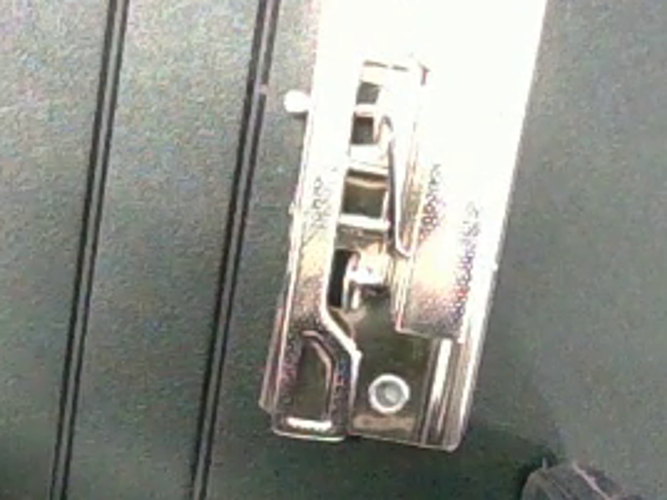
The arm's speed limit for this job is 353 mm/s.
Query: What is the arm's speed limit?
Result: The arm's speed limit is 353 mm/s.
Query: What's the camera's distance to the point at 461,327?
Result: Looks like 148mm.
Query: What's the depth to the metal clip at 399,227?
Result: That's 147mm.
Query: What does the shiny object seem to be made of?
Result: It seems to be made of metal.
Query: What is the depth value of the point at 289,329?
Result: I'd estimate 148mm.
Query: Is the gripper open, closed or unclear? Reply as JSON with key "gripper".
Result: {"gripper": "unclear"}
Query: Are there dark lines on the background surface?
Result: Yes, dark lines run along the surface on the left.
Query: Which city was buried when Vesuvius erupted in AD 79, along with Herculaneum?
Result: Pompeii was buried along with Herculaneum.
